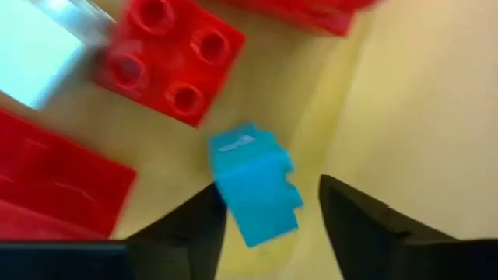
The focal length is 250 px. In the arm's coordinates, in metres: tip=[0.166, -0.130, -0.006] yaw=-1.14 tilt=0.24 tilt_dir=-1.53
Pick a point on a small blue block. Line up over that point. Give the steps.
Small blue block: pixel (255, 187)
Where the gripper would land: (274, 186)
Gap right in the image ≈ -0.014 m
Gap up in the image ≈ 0.017 m
Image right, in the arm's axes = (cos(yaw), sin(yaw)) = (cos(-1.14), sin(-1.14)) = (0.418, -0.909)
Image up, in the arm's axes = (-sin(yaw), cos(yaw)) = (0.909, 0.418)
Move = gap right × image right + gap up × image up = -0.014 × (0.418, -0.909) + 0.017 × (0.909, 0.418) = (0.010, 0.020) m
New position = tip + move = (0.166, -0.130) + (0.010, 0.020) = (0.176, -0.110) m
Distance to move = √(0.010² + 0.020²) = 0.022 m
Lined up before the move (within 0.02 m)? 0.022 ≥ 0.02, so no
